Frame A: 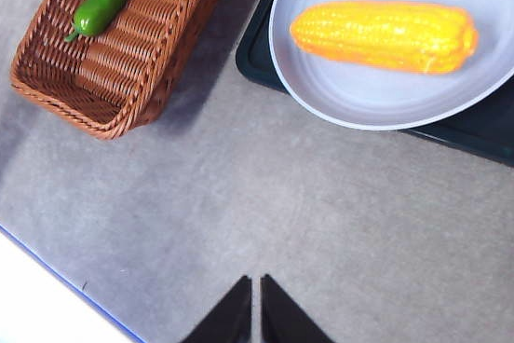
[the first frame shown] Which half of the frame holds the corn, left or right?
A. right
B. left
A
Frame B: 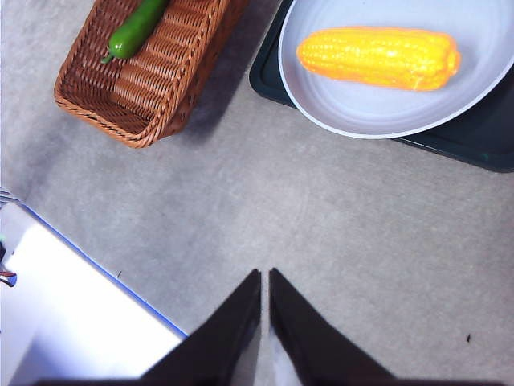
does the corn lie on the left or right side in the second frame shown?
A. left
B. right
B
